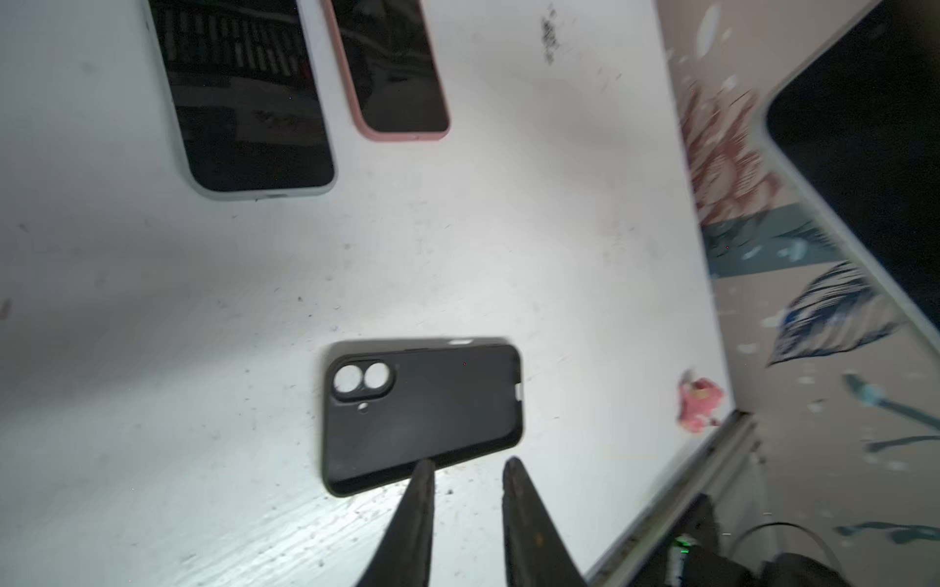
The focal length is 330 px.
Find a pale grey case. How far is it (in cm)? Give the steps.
Position in the image: (244, 101)
Endpoints: (174, 108), (312, 75)
Span in pixels = √((312 - 174)² + (108 - 75)²) = 142 px
Physical span ≈ 7.2 cm
Distance = focal length · physical span / span in pixels = 330 · 7.2 / 142 = 16.7 cm
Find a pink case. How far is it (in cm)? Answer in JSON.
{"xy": [392, 66], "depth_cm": 23.1}
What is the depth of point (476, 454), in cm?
24.2
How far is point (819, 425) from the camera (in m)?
0.477
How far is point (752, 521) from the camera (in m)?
0.498
